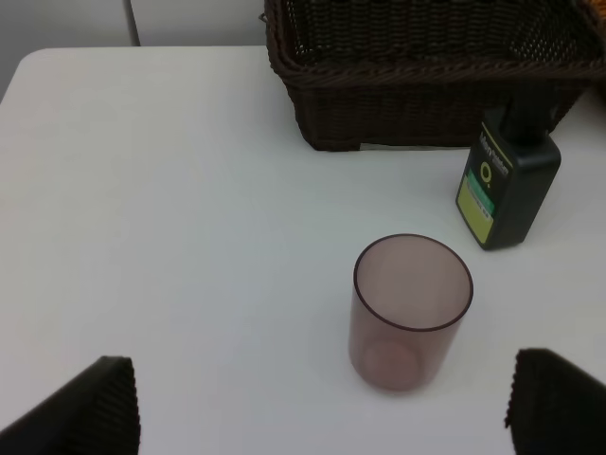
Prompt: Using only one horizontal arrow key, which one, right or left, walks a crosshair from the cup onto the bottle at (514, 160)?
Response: right

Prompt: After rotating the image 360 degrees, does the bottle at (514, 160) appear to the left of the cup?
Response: no

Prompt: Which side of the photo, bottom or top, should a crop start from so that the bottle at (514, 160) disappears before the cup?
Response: top

